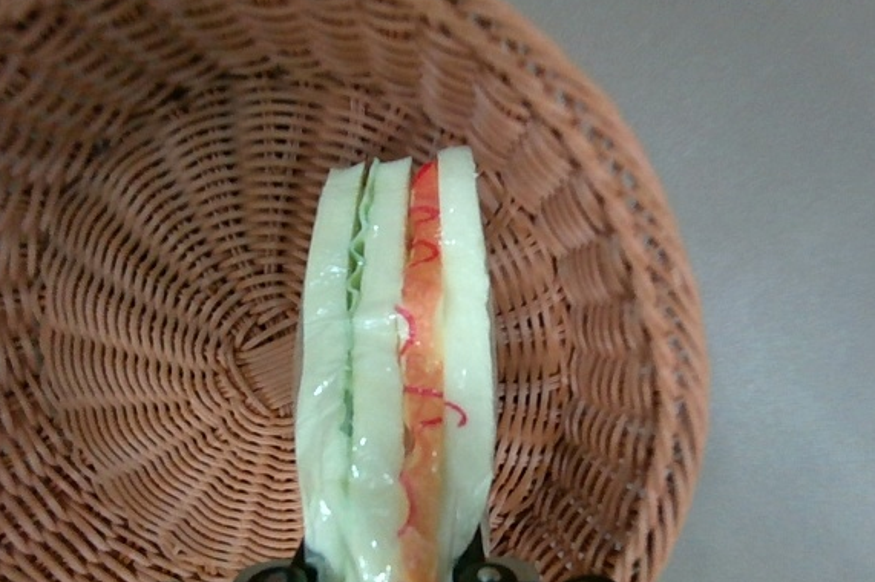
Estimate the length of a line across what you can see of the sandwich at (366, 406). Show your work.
Real size ≈ 4.7 cm
Edge pixels: (296, 406), (495, 406)
Size in the image = 495 - 296 = 199 px
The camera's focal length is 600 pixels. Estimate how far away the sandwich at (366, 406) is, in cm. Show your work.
Distance = focal length · real size / size in the image = 600 · 4.7 / 199 = 14.2 cm
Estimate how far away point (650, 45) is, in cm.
21.3
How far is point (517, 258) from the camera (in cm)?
21.7
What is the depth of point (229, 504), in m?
0.249
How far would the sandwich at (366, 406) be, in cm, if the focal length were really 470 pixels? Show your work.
Distance = focal length · real size / size in the image = 470 · 4.7 / 199 = 11.1 cm
